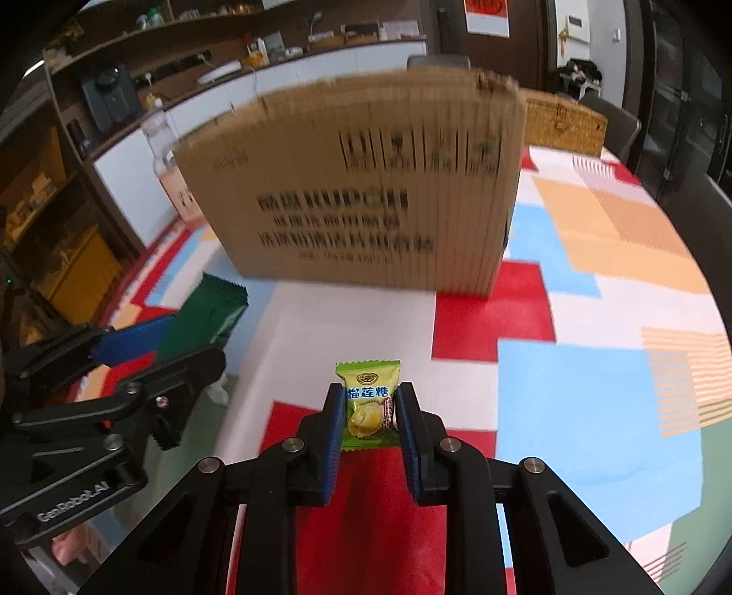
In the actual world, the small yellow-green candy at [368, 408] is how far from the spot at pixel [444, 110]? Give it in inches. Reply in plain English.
Straight-line distance, the small yellow-green candy at [368, 408] to the spot at pixel [444, 110]: 5.3 in.
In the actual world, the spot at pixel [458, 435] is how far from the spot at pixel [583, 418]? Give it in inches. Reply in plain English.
Straight-line distance, the spot at pixel [458, 435] to the spot at pixel [583, 418]: 3.6 in.
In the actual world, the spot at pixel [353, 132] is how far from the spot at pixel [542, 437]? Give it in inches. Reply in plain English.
Straight-line distance, the spot at pixel [353, 132] to the spot at pixel [542, 437]: 8.2 in.
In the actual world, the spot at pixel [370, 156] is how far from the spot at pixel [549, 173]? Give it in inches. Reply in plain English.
Straight-line distance, the spot at pixel [370, 156] to the spot at pixel [549, 173]: 13.8 in.
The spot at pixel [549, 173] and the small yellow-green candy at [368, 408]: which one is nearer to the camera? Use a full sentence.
The spot at pixel [549, 173] and the small yellow-green candy at [368, 408] differ in depth, and the closer of them is the small yellow-green candy at [368, 408].
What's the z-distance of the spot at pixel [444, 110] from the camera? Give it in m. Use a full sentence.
In camera coordinates, the spot at pixel [444, 110] has a depth of 0.100 m.
